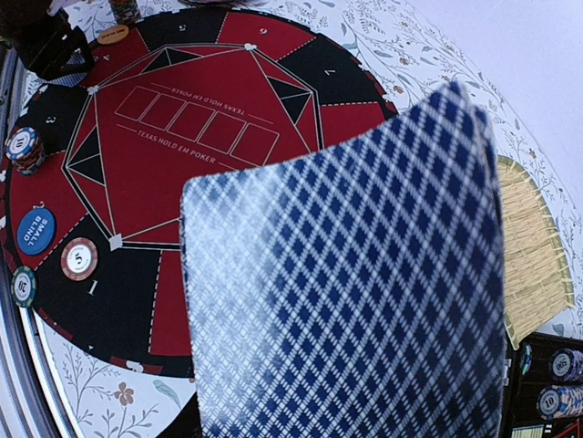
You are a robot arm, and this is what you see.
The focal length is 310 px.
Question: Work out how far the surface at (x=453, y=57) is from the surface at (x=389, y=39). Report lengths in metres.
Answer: I'd say 0.127 metres.

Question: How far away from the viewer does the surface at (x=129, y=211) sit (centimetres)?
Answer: 25.6 centimetres or so.

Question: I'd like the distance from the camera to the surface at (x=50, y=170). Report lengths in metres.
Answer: Maybe 0.256 metres.

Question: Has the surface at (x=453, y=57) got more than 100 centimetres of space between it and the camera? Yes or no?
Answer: No.

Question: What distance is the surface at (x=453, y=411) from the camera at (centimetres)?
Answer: Maybe 4.2 centimetres.

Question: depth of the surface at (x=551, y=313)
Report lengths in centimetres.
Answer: Its depth is about 24.4 centimetres.

